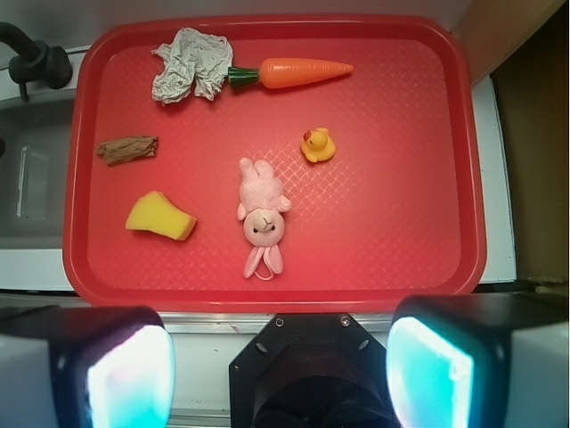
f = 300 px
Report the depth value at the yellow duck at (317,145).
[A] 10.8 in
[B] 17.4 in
A
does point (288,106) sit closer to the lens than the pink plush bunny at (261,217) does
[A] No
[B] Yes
A
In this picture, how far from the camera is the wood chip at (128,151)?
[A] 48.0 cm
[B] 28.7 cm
B
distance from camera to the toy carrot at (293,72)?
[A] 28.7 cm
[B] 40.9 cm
A
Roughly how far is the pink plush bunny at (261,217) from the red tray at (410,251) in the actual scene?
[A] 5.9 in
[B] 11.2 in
A
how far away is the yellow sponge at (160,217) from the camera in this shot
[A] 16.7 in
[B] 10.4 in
B
